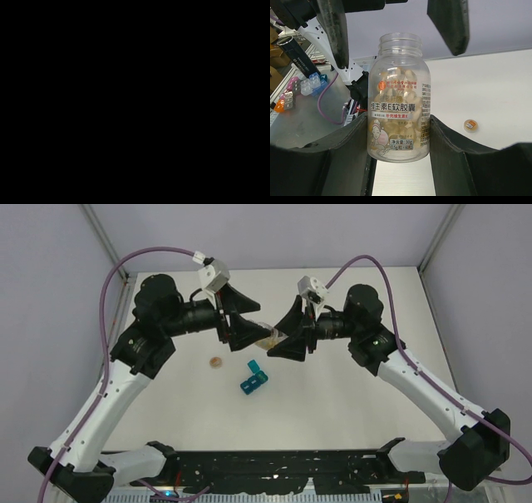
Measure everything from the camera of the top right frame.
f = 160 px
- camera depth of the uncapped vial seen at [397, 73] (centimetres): 11
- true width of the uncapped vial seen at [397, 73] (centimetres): 5
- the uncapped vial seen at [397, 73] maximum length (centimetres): 9
